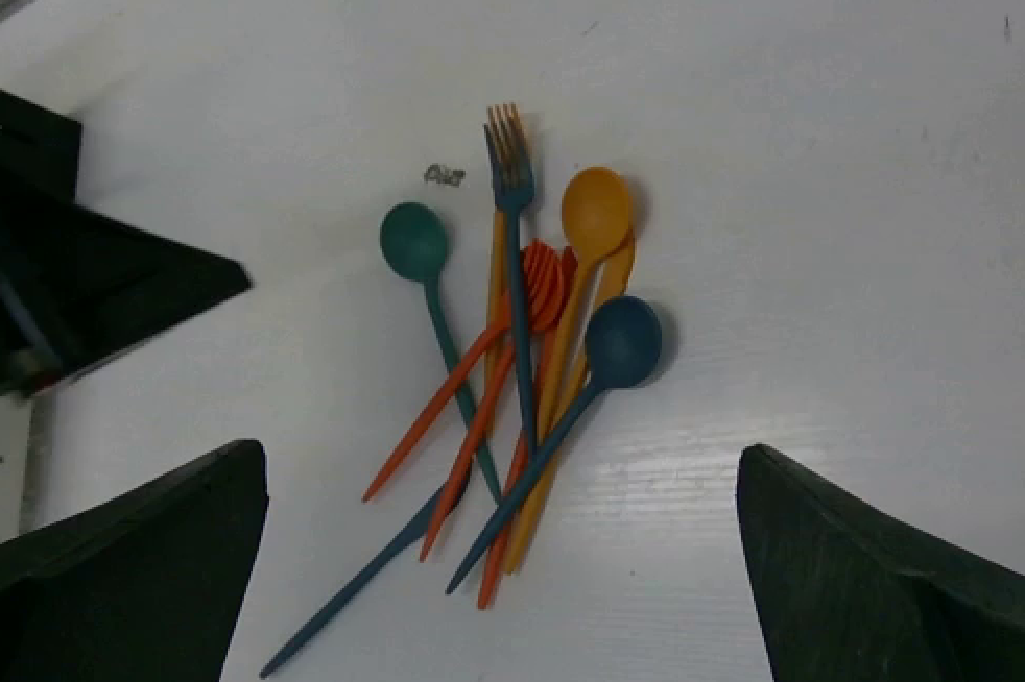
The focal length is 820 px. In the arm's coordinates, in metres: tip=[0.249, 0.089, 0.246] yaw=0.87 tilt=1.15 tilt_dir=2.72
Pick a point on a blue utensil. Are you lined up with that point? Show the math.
Blue utensil: at (625, 341)
Spot straight below the gripper: (805, 496)
Gap right in the picture ≈ -0.074 m
Gap up in the picture ≈ 0.071 m
Picture right, in the arm's axes = (cos(yaw), sin(yaw)) = (cos(0.87), sin(0.87)) = (0.645, 0.764)
Picture up, in the arm's axes = (-sin(yaw), cos(yaw)) = (-0.764, 0.645)
Move = gap right × picture right + gap up × picture up = -0.074 × (0.645, 0.764) + 0.071 × (-0.764, 0.645) = (-0.102, -0.011) m
New position = tip + move = (0.249, 0.089) + (-0.102, -0.011) = (0.147, 0.078) m
Distance to move = √((-0.102)² + (-0.011)²) = 0.103 m
Lined up (within 0.02 m)? 0.103 ≥ 0.02, so no
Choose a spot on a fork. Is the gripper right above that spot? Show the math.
Fork: at (504, 134)
Spot straight below the gripper: (805, 496)
Gap right in the picture ≈ -0.147 m
Gap up in the picture ≈ 0.196 m
Picture right, in the arm's axes = (cos(yaw), sin(yaw)) = (cos(0.87), sin(0.87)) = (0.645, 0.764)
Picture up, in the arm's axes = (-sin(yaw), cos(yaw)) = (-0.764, 0.645)
Move = gap right × picture right + gap up × picture up = -0.147 × (0.645, 0.764) + 0.196 × (-0.764, 0.645) = (-0.245, 0.014) m
New position = tip + move = (0.249, 0.089) + (-0.245, 0.014) = (0.004, 0.103) m
Distance to move = √((-0.245)² + 0.014²) = 0.245 m
Lined up (within 0.02 m)? 0.245 ≥ 0.02, so no
